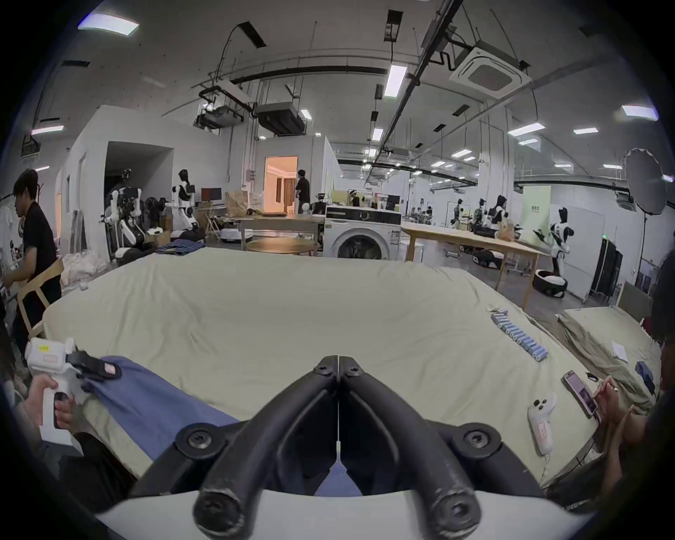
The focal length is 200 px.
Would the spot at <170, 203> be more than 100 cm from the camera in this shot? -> Yes.
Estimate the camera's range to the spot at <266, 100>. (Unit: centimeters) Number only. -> 453.5
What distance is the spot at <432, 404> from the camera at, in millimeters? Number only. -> 271
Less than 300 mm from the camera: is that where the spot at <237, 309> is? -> No.
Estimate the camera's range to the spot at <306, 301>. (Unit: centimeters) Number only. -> 61.1
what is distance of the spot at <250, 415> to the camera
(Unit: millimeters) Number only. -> 233
